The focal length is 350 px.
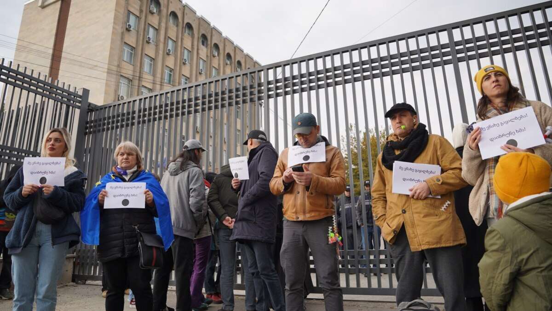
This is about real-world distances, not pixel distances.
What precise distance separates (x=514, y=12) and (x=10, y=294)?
820 centimetres

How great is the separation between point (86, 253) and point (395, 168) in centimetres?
642

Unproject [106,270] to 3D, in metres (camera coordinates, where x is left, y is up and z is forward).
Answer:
(1.57, -1.06, 3.28)

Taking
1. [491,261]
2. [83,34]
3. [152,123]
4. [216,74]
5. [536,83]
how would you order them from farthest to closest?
[216,74] > [83,34] > [152,123] > [536,83] > [491,261]

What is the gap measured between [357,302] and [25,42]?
96.2 ft

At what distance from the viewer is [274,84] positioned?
5762 millimetres

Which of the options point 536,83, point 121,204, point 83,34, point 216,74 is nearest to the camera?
point 121,204

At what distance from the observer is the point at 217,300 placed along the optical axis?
203 inches

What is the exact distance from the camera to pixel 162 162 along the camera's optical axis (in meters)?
6.64

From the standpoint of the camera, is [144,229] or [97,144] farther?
[97,144]

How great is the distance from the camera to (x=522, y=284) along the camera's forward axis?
1862 millimetres

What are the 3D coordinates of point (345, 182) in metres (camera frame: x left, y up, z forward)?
(-0.64, -0.25, 3.29)

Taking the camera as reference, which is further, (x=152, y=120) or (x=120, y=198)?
(x=152, y=120)

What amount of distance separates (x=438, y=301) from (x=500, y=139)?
293 cm

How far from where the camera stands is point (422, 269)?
2.86 meters

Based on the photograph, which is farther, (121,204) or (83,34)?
(83,34)

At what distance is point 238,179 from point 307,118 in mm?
1200

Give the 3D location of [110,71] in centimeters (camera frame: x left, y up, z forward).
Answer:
(943, 476, 2014)

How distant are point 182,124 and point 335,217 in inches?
154

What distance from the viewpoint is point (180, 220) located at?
13.5 feet

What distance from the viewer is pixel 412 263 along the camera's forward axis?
2.83 metres

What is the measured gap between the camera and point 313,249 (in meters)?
3.16

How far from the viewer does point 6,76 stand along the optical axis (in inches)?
253
